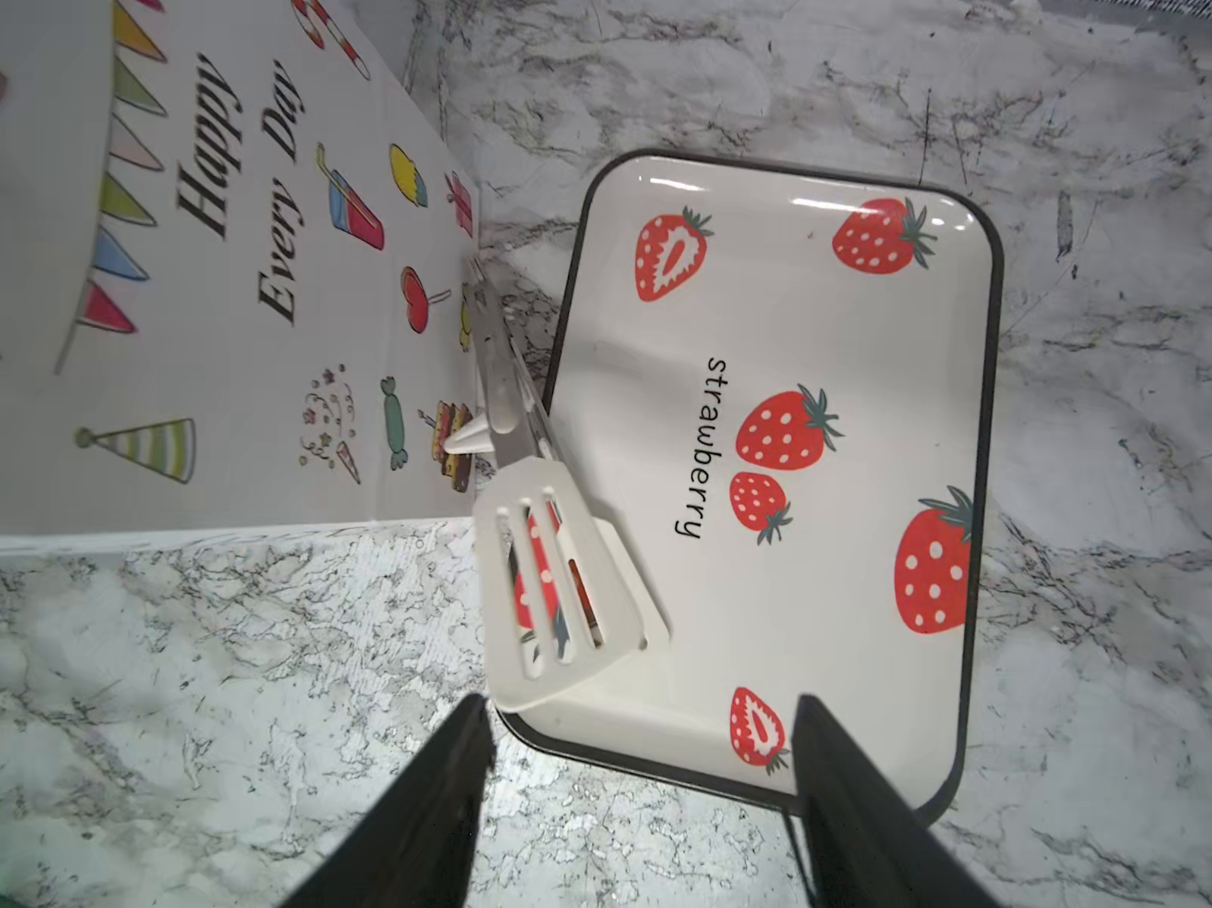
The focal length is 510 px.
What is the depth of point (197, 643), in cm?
32.5
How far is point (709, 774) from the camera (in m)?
0.281
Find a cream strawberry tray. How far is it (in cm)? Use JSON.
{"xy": [770, 386], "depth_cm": 32.4}
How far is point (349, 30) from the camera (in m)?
0.224
